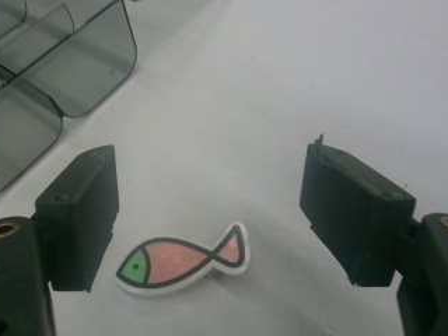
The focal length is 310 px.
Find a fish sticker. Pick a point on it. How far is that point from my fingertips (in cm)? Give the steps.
Where the fingertips would meet: at (212, 185), depth ~ 11.2 cm
Fish sticker: at (167, 262), depth ~ 12.3 cm
Forward = object depth - fingertip depth = 12.3 - 11.2 = 1.1 cm
Right of the fingertips ~ -1.7 cm
Down from the fingertips ~ 3.2 cm
Straight-line distance = sqrt(forward**2 + right**2 + down**2) = sqrt(1.1**2 + (-1.7)**2 + 3.2**2) = 3.8 cm
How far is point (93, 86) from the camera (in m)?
0.168
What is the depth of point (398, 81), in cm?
15.9
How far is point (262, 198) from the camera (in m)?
0.135
